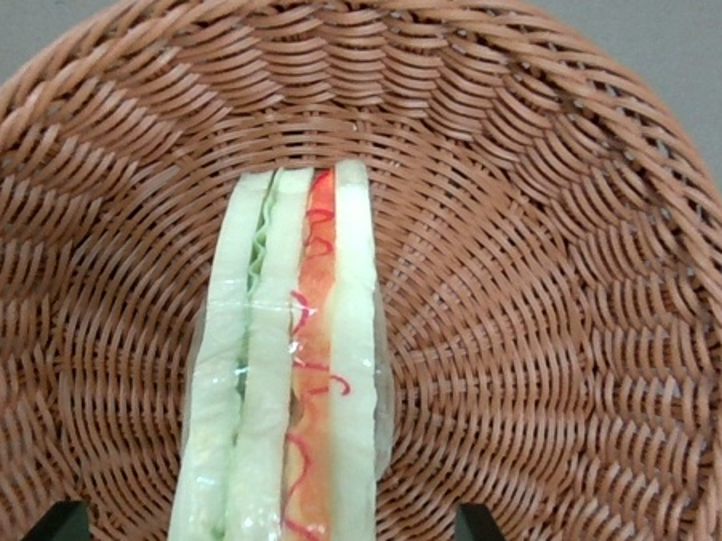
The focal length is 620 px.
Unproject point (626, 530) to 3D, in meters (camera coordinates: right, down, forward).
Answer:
(0.099, 0.097, 0.231)

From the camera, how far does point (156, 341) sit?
0.781ft

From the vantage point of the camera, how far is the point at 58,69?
18.8 centimetres

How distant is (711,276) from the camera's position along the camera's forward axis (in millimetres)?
200

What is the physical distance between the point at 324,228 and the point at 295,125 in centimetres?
5.6

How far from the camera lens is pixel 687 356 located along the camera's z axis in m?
0.216

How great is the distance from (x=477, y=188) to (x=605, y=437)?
11.1 centimetres

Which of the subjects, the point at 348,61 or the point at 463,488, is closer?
the point at 348,61

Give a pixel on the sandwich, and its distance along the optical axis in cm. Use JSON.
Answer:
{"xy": [287, 434], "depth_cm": 15.3}

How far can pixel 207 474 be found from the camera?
147 mm

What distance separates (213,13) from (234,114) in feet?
0.157

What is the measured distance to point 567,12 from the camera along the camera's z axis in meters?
0.248

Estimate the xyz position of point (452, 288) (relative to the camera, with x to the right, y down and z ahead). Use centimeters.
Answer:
(3.5, 0.7, 24.0)

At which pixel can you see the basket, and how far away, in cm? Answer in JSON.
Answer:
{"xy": [573, 242], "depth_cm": 24.2}

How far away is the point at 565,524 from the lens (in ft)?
0.825

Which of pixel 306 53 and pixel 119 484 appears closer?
pixel 306 53

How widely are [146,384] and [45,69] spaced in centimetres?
12.0

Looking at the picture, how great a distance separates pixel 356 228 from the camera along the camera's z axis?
0.198 meters

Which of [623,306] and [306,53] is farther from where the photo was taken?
[623,306]
